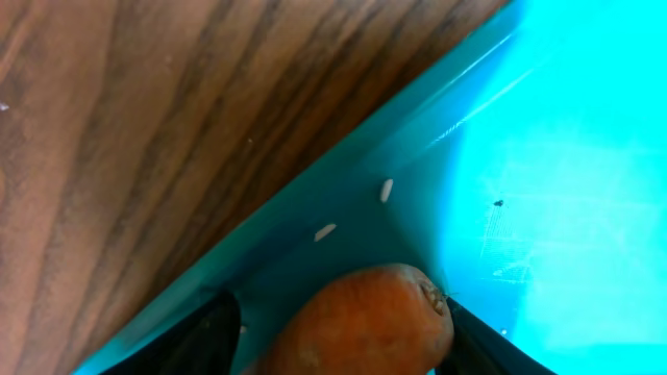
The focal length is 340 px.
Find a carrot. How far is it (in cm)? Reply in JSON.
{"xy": [371, 328], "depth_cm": 7.3}
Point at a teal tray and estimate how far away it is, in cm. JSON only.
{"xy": [517, 141], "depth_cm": 8.0}
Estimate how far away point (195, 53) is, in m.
0.076
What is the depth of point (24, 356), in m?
0.125
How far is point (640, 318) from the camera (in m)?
0.099
